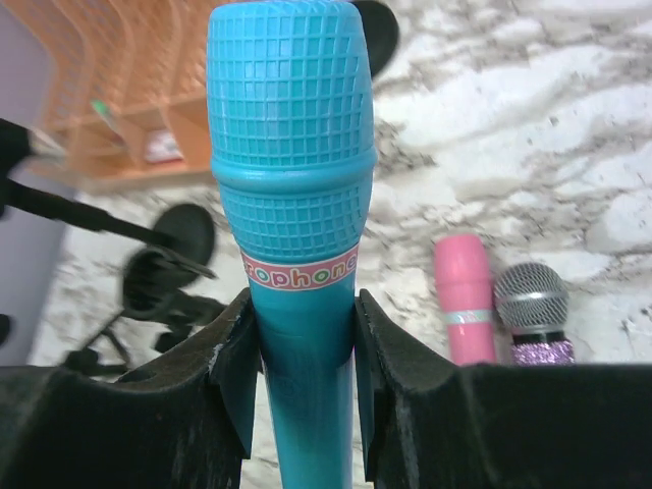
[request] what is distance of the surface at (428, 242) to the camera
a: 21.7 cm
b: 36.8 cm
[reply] b: 36.8 cm
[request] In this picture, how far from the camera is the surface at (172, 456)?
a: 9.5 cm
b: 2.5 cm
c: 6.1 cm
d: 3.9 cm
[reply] c: 6.1 cm
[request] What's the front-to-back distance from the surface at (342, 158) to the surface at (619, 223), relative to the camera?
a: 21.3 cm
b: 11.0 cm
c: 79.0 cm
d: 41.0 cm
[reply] a: 21.3 cm
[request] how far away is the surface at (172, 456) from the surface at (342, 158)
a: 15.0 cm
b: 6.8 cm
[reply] b: 6.8 cm
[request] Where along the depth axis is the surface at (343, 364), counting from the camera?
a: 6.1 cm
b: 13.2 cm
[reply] b: 13.2 cm
